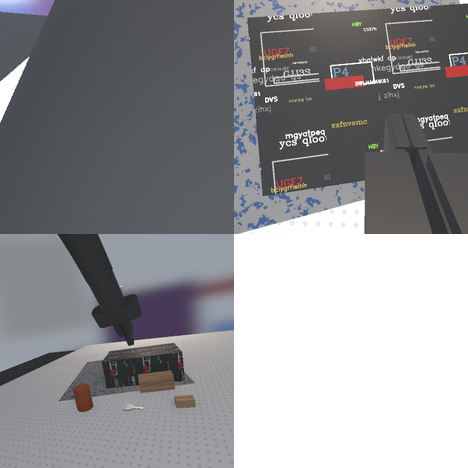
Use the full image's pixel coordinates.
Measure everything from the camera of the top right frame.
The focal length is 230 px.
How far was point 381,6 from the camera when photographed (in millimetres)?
263

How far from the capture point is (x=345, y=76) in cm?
16.7

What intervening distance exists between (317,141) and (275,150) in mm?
29

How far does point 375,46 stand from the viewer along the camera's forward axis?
172 millimetres

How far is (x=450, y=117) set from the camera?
169 millimetres

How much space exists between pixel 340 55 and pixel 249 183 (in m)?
0.159

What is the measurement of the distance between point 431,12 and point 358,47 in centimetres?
6.5

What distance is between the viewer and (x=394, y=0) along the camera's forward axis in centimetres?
26.5

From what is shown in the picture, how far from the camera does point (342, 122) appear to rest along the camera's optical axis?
0.164 metres

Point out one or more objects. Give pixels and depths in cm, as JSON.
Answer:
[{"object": "box", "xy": [375, 76], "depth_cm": 16.9}]

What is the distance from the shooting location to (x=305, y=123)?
0.162m

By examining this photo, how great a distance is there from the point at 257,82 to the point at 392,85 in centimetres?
9.7

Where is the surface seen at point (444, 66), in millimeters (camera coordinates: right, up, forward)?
(72, 39, 173)

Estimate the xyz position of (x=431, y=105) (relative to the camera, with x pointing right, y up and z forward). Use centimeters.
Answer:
(6.1, 0.9, 16.9)

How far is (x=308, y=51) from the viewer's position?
16.8 centimetres
